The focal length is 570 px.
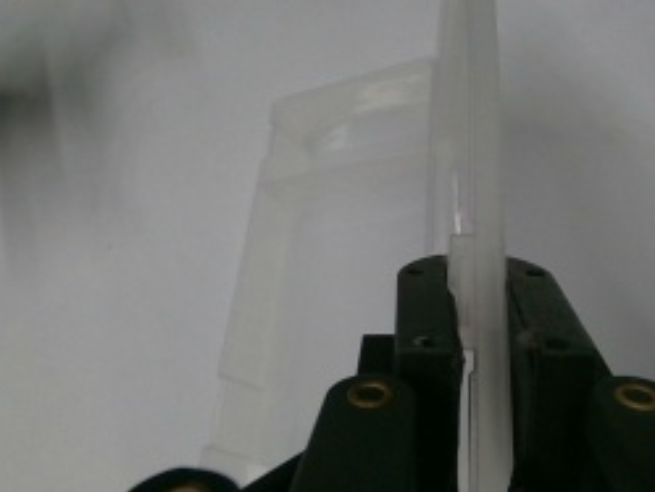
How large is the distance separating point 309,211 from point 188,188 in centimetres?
6.7

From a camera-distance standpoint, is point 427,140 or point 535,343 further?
point 427,140

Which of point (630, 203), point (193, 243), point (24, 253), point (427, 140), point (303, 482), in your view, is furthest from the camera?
point (24, 253)

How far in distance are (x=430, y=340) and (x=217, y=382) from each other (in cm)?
15.8

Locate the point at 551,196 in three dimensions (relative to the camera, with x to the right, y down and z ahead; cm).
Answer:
(8.1, -1.8, 19.8)

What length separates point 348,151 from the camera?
244 millimetres

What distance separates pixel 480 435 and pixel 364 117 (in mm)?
191

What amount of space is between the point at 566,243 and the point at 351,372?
8.7cm

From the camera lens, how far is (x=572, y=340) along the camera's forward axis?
0.240ft

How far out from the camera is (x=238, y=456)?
20.4cm

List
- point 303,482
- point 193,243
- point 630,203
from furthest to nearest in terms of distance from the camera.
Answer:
point 193,243 > point 630,203 > point 303,482

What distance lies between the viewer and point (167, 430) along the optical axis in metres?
0.222

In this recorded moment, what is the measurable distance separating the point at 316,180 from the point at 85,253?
0.384 ft

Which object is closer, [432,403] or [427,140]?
[432,403]

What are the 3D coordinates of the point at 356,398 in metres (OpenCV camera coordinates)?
(0.004, 0.019, 0.072)

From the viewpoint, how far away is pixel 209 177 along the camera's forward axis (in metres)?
0.272

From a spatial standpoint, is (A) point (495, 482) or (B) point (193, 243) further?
(B) point (193, 243)

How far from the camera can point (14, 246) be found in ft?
1.001

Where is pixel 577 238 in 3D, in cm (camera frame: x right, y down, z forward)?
(8.6, -0.3, 18.7)

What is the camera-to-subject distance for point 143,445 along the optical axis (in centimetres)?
22.3

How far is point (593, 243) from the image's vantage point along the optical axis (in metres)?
0.185

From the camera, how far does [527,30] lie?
0.775 feet

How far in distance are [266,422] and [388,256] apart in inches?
2.86
